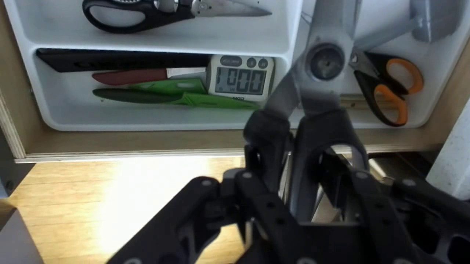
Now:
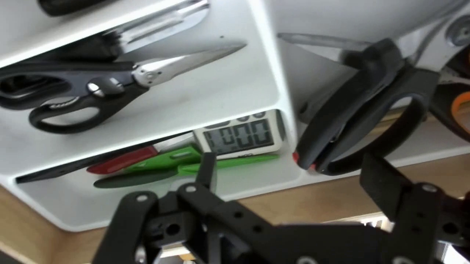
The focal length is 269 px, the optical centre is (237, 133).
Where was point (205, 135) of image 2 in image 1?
[217, 70]
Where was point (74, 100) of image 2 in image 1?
[135, 1]
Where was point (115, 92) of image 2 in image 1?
[167, 11]
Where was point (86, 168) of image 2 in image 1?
[93, 73]
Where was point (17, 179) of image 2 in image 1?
[37, 51]
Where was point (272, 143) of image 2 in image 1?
[261, 93]
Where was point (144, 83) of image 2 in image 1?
[194, 10]
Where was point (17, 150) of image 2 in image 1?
[43, 27]
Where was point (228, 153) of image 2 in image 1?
[226, 93]
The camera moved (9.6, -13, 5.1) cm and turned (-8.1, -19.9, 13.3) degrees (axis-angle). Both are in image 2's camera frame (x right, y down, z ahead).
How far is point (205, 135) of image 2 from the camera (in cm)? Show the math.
Same point in image 1: (217, 70)
Lens distortion: small
Corrected for the turn = (217, 70) rotated by (8.1, 19.9, -13.3) degrees = (293, 21)
Parallax in y = 21 - 135 = -114 px
Pixels from centre = 21 - 133 = -112 px
Depth = (focal length * move down - pixels from centre * move ahead) / parallax = (269 * (-13) - (-112) * 5.1) / (-114) = (-3497 - (-571.2)) / (-114) = -2925.8 / (-114) = 25.7 cm
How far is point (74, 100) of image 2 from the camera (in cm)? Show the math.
Same point in image 1: (135, 1)
Lens distortion: small
Corrected for the turn = (135, 1) rotated by (8.1, 19.9, -13.3) degrees = (198, -19)
Parallax in x = 198 - 74 = 124 px
Pixels from centre = 198 - 237 = -39 px
Depth = (focal length * move right - pixels from centre * move ahead) / parallax = (269 * 9.6 - (-39) * 5.1) / 124 = (2582.4 - (-198.9)) / 124 = 2781.3 / 124 = 22.4 cm
